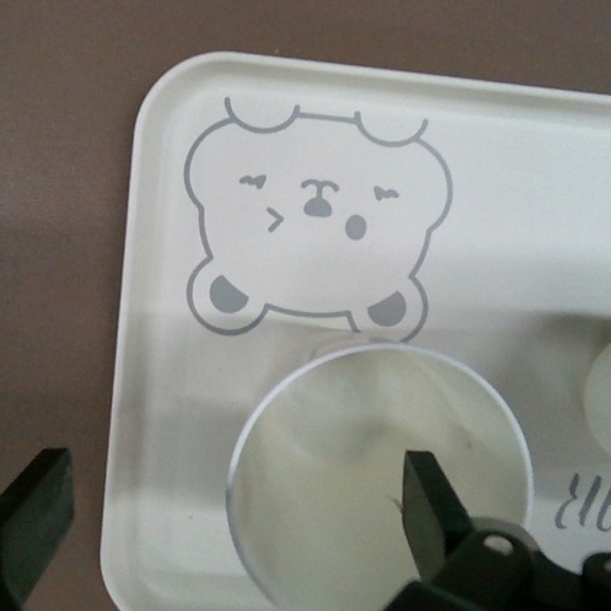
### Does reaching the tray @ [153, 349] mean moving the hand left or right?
left

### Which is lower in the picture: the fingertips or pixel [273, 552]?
pixel [273, 552]

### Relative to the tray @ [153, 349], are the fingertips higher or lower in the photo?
lower

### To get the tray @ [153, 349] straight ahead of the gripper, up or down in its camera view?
up

